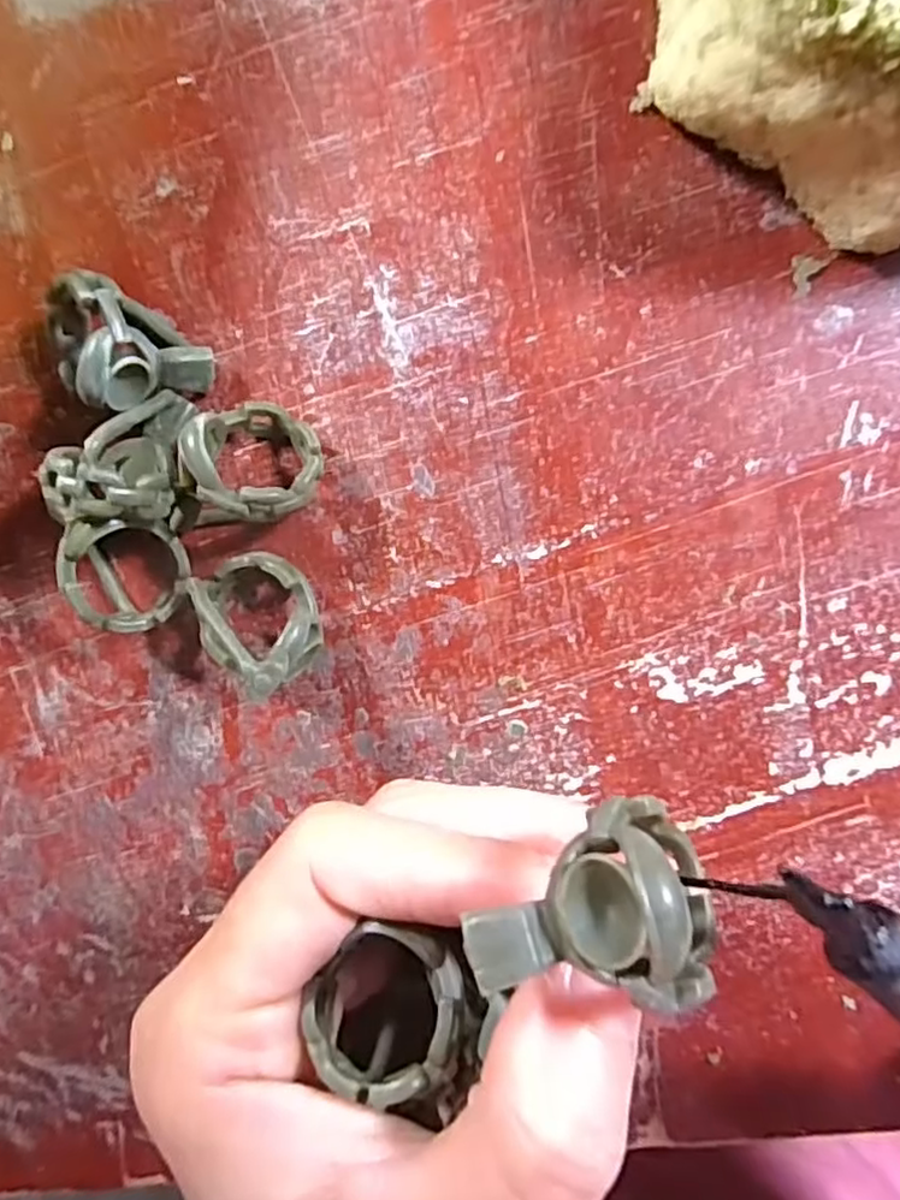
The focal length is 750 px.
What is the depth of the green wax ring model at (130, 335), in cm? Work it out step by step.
Edges: (50, 286), (208, 392)
Real size ≈ 3.6 cm
Apparent size = sqrt((208 - 50)^2 + (392 - 286)^2) = 190 px
Depth = focal length * real size / apparent size = 750 * 3.6 / 190 = 14.2 cm
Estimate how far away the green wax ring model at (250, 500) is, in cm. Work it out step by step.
Edges: (178, 464), (323, 464)
Real size ≈ 2.8 cm
Apparent size = 323 - 178 = 145 px
Depth = focal length * real size / apparent size = 750 * 2.8 / 145 = 14.5 cm
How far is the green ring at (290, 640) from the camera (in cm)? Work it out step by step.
Edges: (229, 558), (287, 683)
Real size ≈ 2.7 cm
Apparent size = sqrt((287 - 229)^2 + (683 - 558)^2) = 138 px
Depth = focal length * real size / apparent size = 750 * 2.7 / 138 = 14.7 cm
